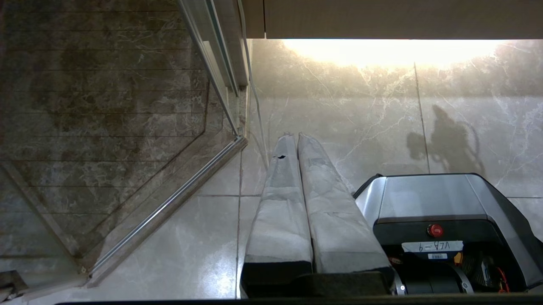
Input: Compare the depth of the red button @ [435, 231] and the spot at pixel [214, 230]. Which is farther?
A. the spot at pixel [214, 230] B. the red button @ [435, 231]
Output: A. the spot at pixel [214, 230]
